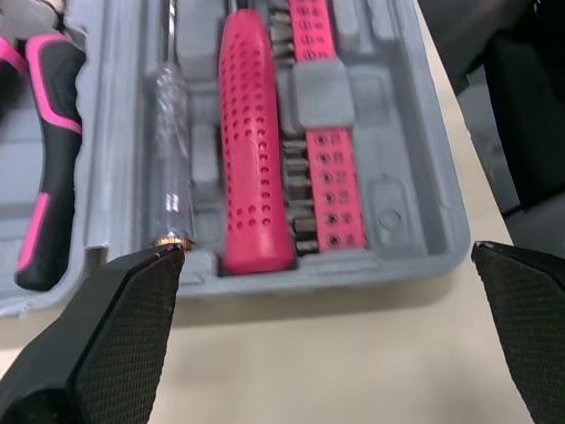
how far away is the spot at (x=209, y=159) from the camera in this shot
159 millimetres.
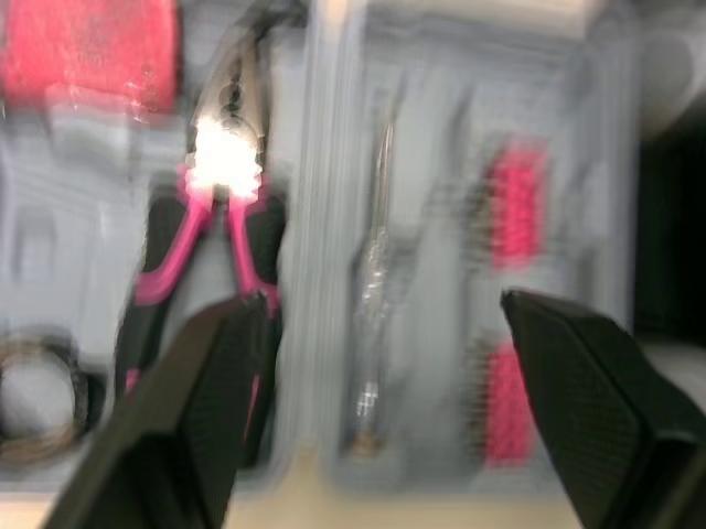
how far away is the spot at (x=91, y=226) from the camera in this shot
149 millimetres.
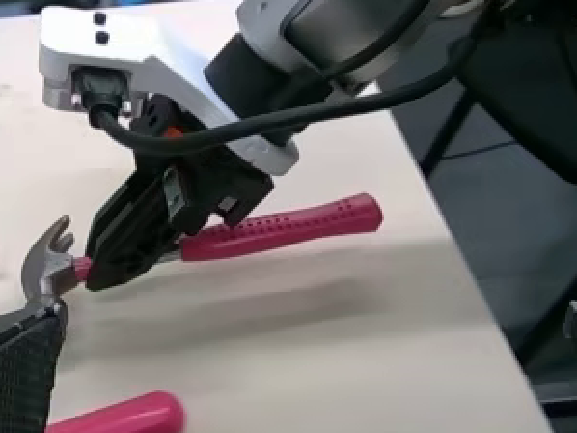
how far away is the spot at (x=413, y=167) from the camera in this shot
457 millimetres.
